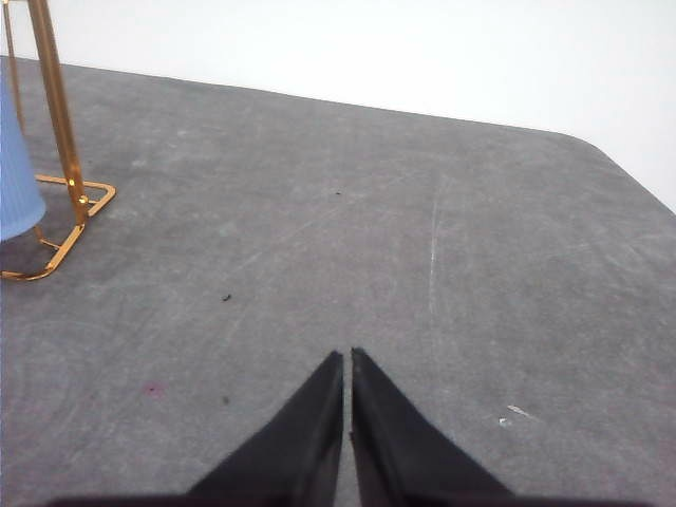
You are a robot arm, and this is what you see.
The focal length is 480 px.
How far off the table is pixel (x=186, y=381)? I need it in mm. It's 0 mm up.
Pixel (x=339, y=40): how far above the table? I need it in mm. It's 82 mm up.
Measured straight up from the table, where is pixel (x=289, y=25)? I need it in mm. Its height is 91 mm.
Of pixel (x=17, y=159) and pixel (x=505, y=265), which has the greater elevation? It's pixel (x=17, y=159).
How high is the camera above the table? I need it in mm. The camera is at 205 mm.
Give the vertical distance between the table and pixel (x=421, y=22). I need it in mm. Its height is 119 mm.
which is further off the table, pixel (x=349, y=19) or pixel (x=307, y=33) Pixel (x=349, y=19) is higher.
